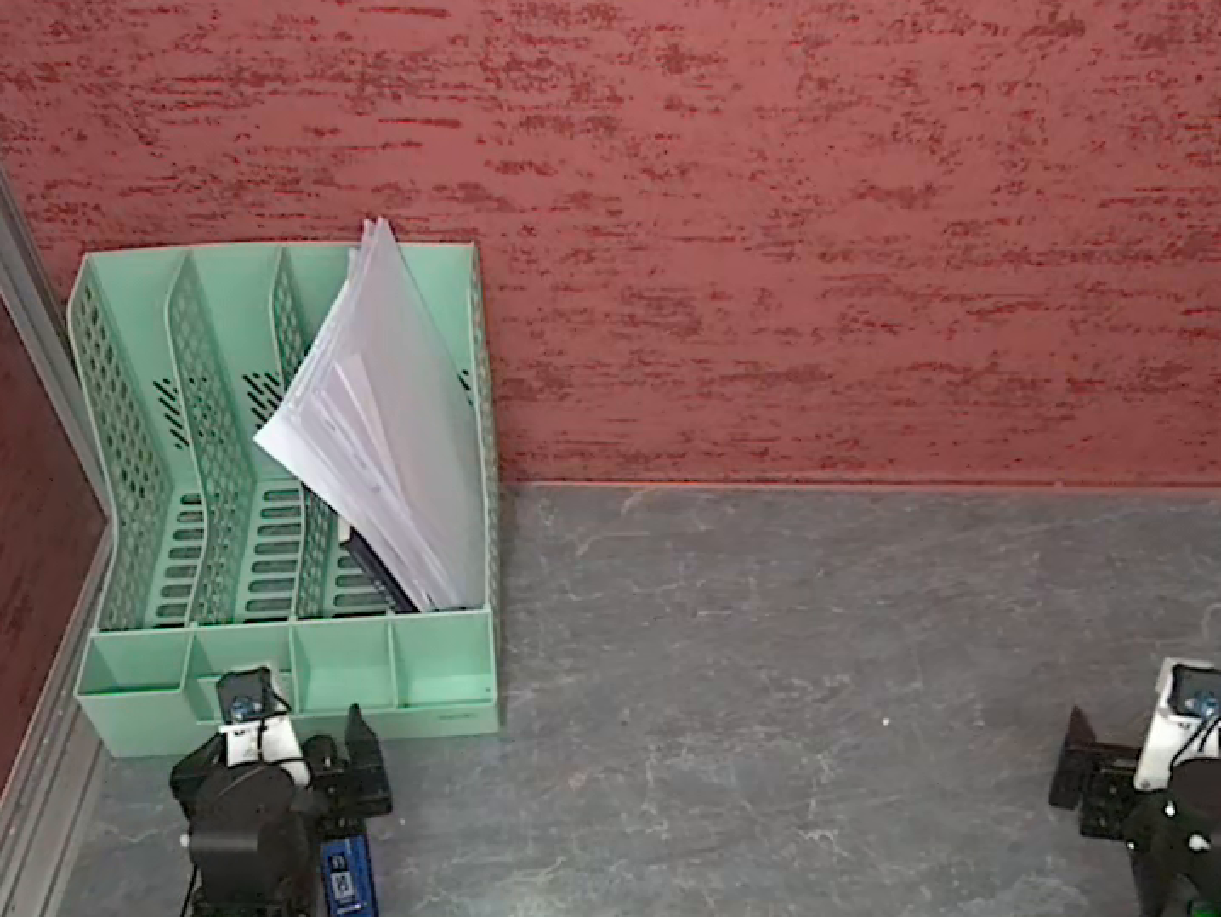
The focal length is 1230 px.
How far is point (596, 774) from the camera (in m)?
1.029
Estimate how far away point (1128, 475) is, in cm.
127.2
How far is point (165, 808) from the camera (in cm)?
100.4
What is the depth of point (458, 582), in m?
1.075
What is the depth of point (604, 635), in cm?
112.2
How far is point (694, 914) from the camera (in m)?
0.955
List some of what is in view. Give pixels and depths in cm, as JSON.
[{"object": "green file organizer", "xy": [221, 565], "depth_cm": 111.1}, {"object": "white paper stack", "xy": [381, 415], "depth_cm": 95.6}]
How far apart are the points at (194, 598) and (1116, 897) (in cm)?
78.7
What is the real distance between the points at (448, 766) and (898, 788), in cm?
37.5
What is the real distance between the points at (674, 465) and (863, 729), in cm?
35.3
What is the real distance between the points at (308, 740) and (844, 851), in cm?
43.7
